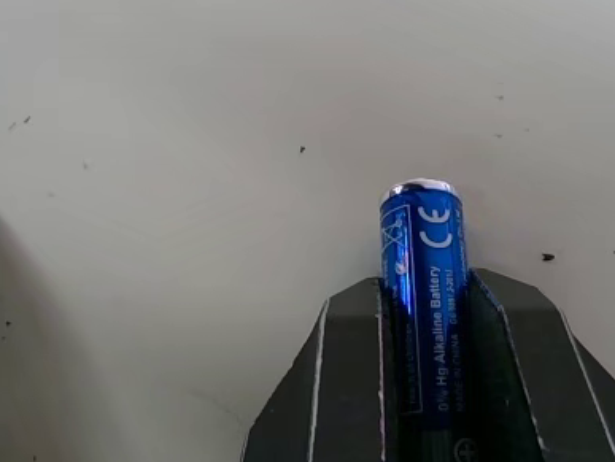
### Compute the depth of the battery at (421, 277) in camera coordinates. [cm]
9.1 cm.

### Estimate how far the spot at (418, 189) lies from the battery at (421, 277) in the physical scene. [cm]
1.5 cm.

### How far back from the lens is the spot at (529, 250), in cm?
10.8 cm.

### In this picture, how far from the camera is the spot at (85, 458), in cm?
10.2 cm.

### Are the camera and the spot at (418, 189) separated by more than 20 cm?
No.

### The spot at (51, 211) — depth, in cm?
12.2 cm.

